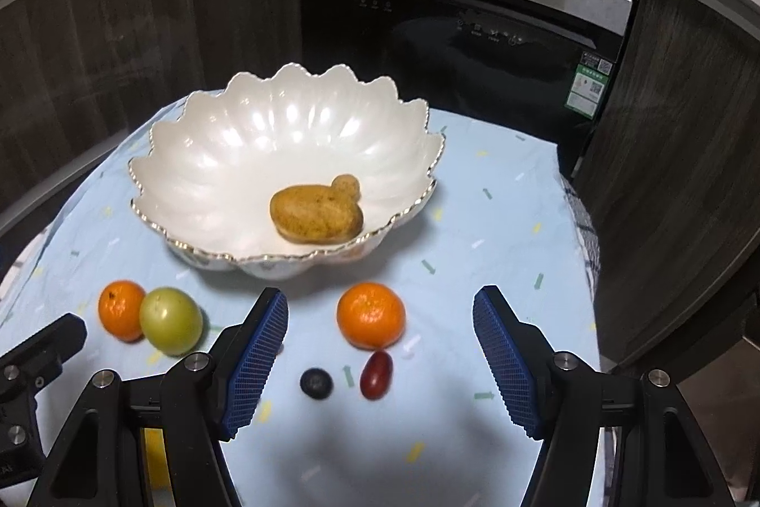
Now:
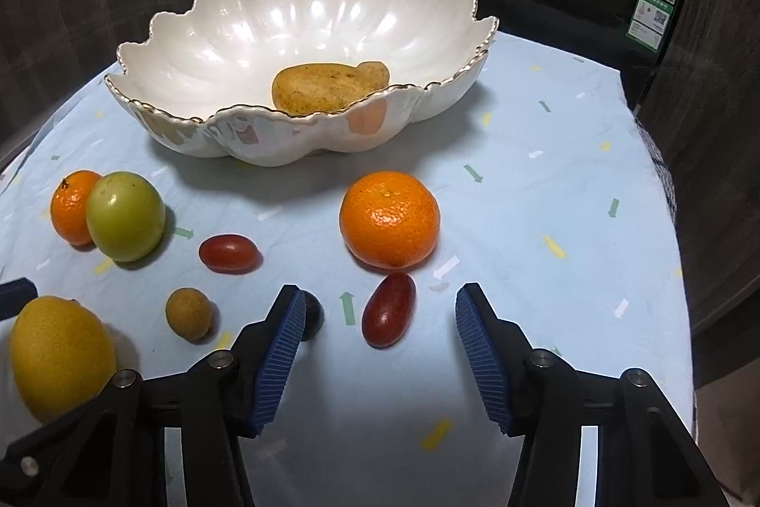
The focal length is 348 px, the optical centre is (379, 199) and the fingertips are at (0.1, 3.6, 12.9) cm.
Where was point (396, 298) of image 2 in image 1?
[380, 368]
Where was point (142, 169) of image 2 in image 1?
[168, 274]
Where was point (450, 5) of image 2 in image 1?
[407, 112]
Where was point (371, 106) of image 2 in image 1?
[356, 247]
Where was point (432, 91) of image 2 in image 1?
[395, 223]
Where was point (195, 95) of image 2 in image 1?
[200, 202]
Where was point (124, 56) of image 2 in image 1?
[136, 171]
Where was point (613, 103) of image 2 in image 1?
[548, 182]
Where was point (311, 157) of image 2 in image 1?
[309, 269]
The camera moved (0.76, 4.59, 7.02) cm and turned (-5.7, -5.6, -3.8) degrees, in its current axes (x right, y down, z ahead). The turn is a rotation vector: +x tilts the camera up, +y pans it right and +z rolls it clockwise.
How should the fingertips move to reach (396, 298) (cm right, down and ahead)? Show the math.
Same point in image 1: (380, 368)
Lens distortion: too large to triangulate
Estimated depth ≈ 13.4 cm
Right of the camera = (x - centre x) × depth / focal length = (396 - 379) × 13.4 / 348 = 0.7 cm
Down from the camera = (y - centre y) × depth / focal length = (298 - 199) × 13.4 / 348 = 3.8 cm
From the fingertips = (right, down, depth) - fingertips = (0.7, 3.8, 13.4) - (0.1, 3.6, 12.9) = (0.6, 0.2, 0.5) cm
Would closing now pinch that exact spot? yes
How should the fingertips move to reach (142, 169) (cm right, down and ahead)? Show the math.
Same point in image 1: (168, 274)
Lens distortion: large, but it has little effect on this depth
Corrected for the turn = (168, 274) rotated by (5.7, 5.6, 3.8) degrees = (212, 223)
Parallax in x = 212 - 142 = 70 px
Pixels from centre = 212 - 379 = -167 px
Depth = (focal length × move right - pixels from centre × move ahead) / parallax = (348 × 0.76 - (-167) × 7.02) / 70 = (264.48 - (-1172.34)) / 70 = 1436.82 / 70 = 20.5 cm
Right of the camera ≈ -16.8 cm
Down from the camera ≈ -2.1 cm
From the fingertips = (right, down, depth) - fingertips = (-16.8, -2.1, 20.5) - (0.1, 3.6, 12.9) = (-16.9, -5.7, 7.6) cm
Would closing now pinch that exact spot? no
